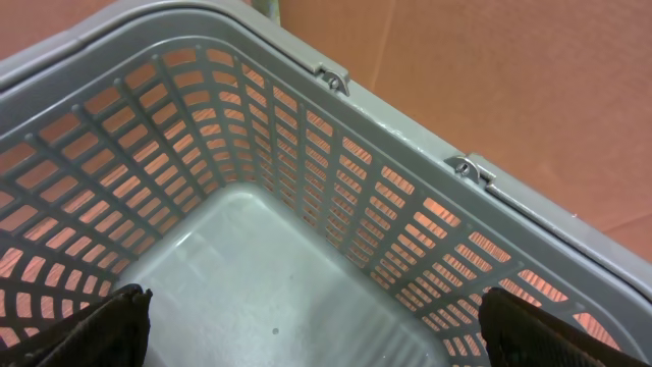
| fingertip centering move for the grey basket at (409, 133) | right by 5.4 cm / up by 1.2 cm |
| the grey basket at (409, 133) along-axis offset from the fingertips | 13.5 cm |
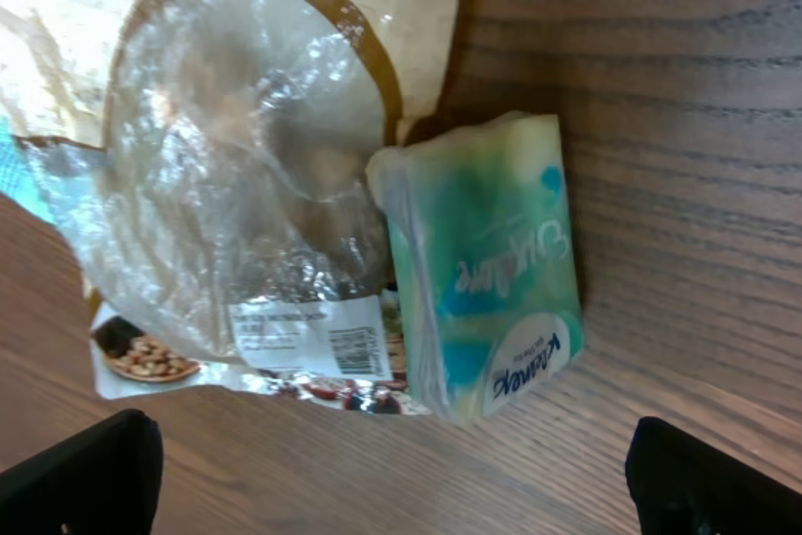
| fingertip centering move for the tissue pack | right by 2.5 cm / up by 1.8 cm |
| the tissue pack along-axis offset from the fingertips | 4.0 cm |
